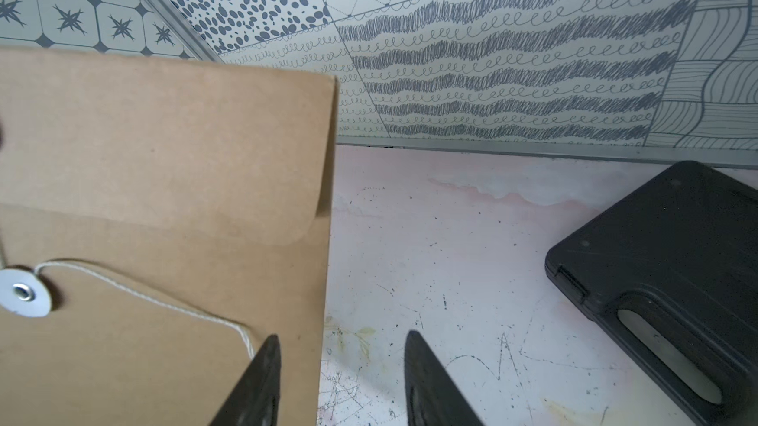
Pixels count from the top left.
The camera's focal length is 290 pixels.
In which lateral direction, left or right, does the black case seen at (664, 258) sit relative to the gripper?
Confirmed: right.
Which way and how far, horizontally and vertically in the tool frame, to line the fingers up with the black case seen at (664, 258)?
You'd move 32.0 cm to the right and 10.2 cm down.
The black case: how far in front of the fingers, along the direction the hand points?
Around 16.6 cm to go.
